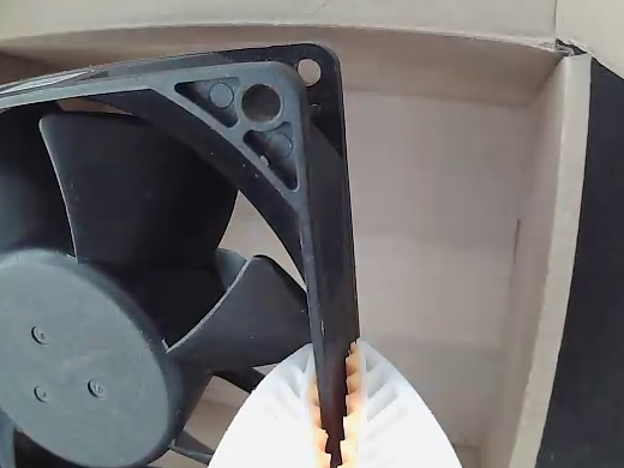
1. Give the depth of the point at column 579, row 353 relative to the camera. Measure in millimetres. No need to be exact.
213 millimeters
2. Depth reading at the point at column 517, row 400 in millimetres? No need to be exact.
146 millimeters
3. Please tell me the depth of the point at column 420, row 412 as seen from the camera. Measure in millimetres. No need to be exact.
120 millimeters
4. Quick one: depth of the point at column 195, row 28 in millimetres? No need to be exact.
149 millimeters
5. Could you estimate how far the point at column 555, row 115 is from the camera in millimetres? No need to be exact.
141 millimeters
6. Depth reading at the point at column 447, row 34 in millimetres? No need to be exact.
134 millimeters
